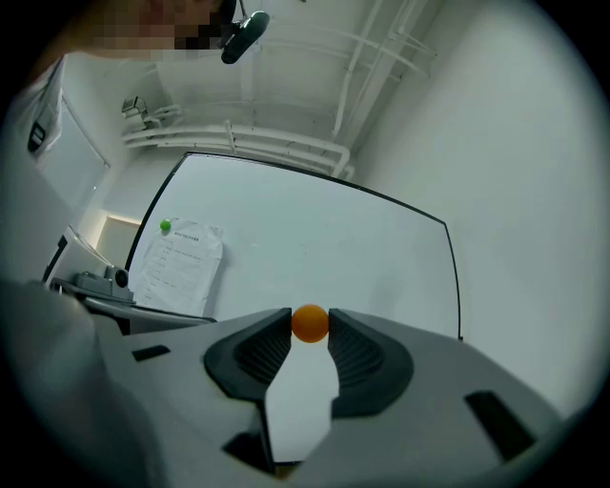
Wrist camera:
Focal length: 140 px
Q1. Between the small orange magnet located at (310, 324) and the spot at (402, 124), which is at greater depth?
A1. the spot at (402, 124)

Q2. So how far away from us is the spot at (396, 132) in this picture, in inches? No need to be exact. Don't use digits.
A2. forty-four inches

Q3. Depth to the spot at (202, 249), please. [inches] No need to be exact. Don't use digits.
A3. eleven inches

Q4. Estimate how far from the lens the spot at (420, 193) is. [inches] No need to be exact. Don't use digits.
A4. thirty-three inches

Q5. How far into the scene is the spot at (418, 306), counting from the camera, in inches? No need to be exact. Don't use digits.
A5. fifteen inches

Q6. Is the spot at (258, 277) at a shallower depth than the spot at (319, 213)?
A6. yep

